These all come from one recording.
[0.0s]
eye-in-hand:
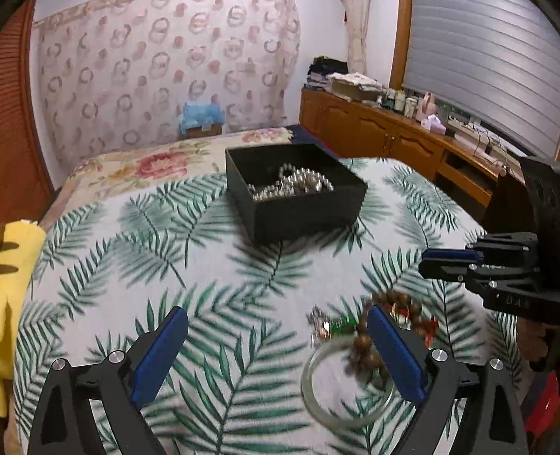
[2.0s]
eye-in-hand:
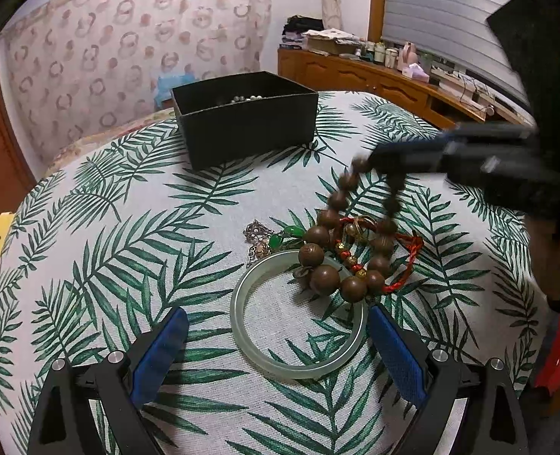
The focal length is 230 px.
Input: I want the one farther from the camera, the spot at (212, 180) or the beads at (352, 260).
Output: The spot at (212, 180).
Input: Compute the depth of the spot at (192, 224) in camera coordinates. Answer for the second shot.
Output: Approximately 15.8 cm.
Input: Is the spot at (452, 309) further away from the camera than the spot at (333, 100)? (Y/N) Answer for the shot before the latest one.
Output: N.
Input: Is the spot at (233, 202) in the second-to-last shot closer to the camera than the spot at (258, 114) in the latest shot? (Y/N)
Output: N.
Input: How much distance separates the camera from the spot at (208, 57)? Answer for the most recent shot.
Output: Approximately 154.5 cm.
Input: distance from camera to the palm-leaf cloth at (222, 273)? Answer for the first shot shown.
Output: Approximately 20.5 cm.
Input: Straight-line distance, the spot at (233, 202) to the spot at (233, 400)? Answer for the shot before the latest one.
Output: Approximately 22.4 cm.
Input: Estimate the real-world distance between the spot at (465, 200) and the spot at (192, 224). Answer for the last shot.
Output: Approximately 26.6 cm.
